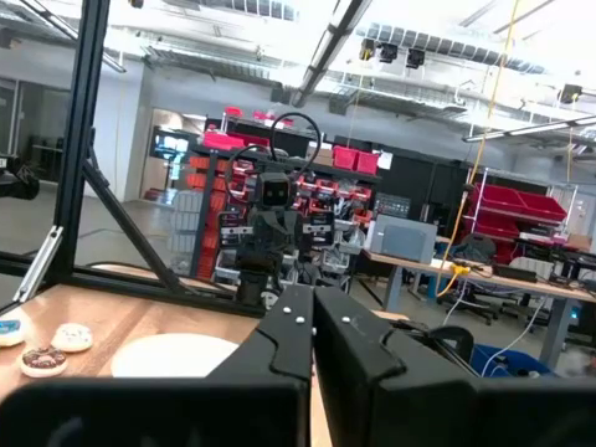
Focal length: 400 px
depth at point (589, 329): 3.4 meters
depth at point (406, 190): 4.2 meters
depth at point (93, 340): 0.5 meters
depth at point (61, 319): 0.6 meters
